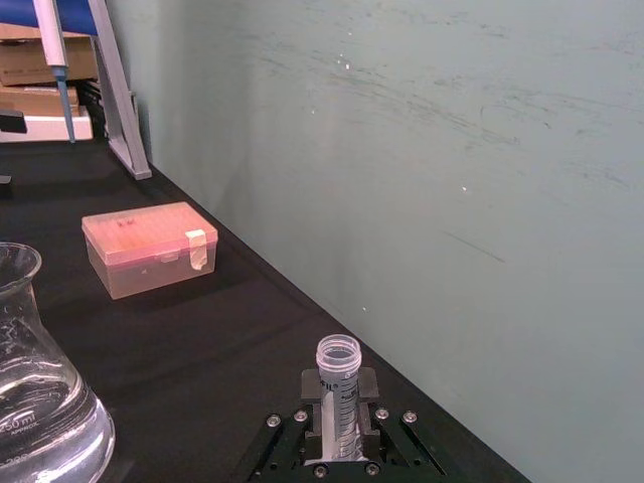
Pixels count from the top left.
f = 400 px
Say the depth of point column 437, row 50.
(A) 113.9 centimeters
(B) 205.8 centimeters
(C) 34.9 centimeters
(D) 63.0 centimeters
(D) 63.0 centimeters
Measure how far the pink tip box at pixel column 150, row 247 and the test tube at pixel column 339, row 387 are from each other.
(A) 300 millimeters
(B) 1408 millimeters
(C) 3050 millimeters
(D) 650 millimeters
(A) 300 millimeters
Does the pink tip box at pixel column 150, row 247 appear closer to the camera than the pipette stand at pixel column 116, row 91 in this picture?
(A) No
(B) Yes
(B) Yes
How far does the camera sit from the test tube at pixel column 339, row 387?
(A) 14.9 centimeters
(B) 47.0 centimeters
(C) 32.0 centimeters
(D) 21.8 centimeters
(A) 14.9 centimeters
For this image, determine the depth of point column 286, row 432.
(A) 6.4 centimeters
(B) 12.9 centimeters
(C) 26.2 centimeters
(B) 12.9 centimeters
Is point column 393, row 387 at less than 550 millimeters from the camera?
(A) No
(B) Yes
(B) Yes
